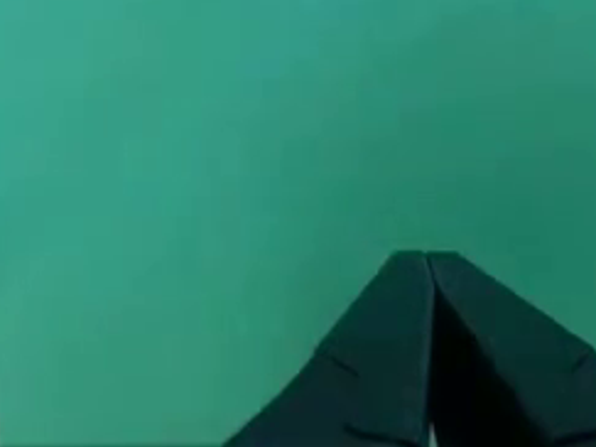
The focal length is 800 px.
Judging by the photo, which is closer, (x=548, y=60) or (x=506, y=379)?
(x=506, y=379)

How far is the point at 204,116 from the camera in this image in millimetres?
122

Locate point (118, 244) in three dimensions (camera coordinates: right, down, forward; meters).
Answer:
(-0.027, 0.003, 0.126)

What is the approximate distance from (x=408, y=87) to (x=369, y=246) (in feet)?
0.081

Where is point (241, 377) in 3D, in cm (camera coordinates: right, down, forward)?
(-0.8, 2.3, 12.6)

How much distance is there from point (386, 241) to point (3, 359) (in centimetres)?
6.3

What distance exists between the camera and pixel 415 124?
11.7 cm

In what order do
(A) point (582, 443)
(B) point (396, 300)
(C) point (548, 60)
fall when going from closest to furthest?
(A) point (582, 443)
(B) point (396, 300)
(C) point (548, 60)

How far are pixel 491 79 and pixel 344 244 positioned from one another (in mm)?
33

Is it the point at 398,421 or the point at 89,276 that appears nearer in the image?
the point at 398,421

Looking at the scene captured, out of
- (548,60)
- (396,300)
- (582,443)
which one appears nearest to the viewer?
(582,443)

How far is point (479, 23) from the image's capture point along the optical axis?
4.49 inches

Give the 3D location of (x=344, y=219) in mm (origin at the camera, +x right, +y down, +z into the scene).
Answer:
(7, -1, 121)

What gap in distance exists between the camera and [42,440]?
13.2cm

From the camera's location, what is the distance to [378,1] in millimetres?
116

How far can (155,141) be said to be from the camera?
0.405 feet

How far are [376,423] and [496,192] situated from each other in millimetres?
62

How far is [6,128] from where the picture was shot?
12.7 centimetres

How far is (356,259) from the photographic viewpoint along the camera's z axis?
0.397 feet

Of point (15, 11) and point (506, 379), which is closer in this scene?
point (506, 379)

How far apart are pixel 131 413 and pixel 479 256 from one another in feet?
0.194

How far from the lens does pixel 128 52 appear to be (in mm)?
122
